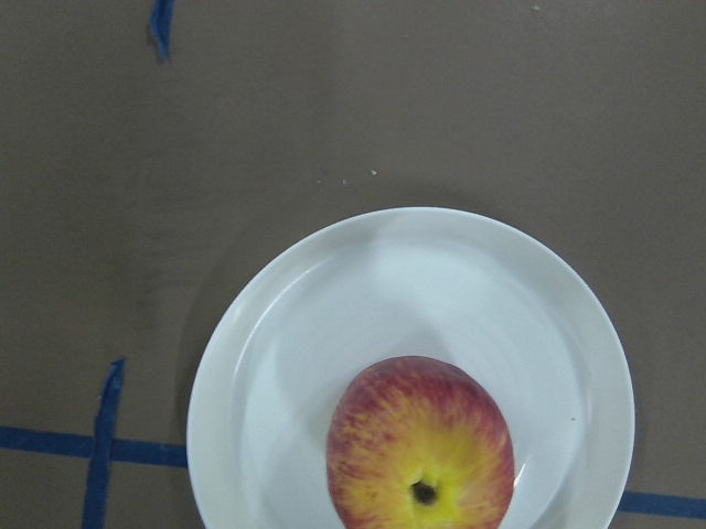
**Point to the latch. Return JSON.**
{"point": null}

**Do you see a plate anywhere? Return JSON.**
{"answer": true}

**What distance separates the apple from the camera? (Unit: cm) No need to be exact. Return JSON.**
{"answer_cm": 17}

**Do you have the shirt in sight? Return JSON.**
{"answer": false}

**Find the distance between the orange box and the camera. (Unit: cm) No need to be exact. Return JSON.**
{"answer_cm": null}

